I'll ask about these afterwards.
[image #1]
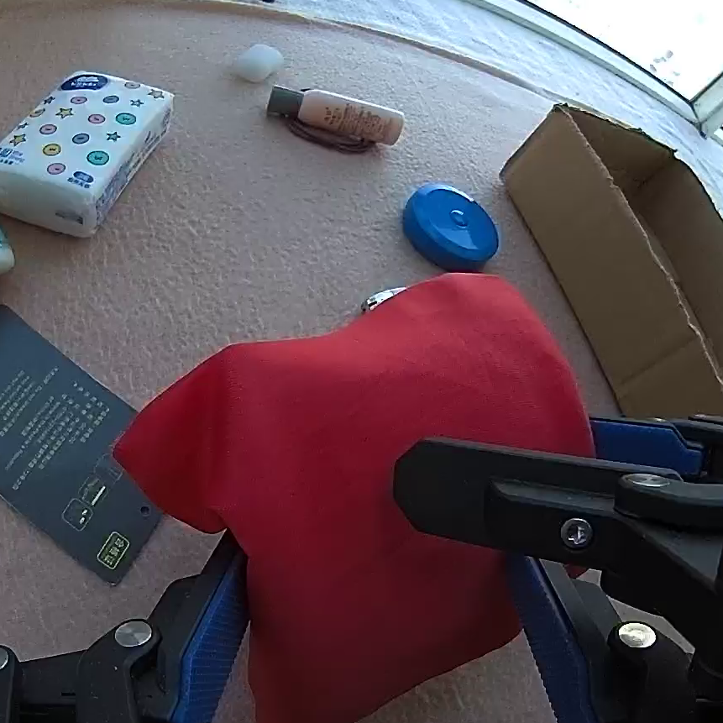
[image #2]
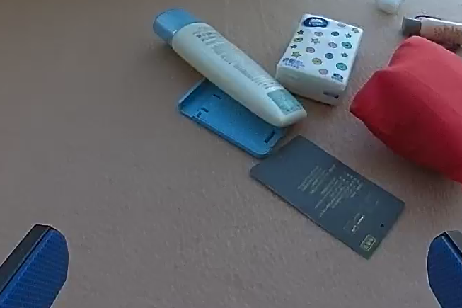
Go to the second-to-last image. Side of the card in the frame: left.
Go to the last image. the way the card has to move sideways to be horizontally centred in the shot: left.
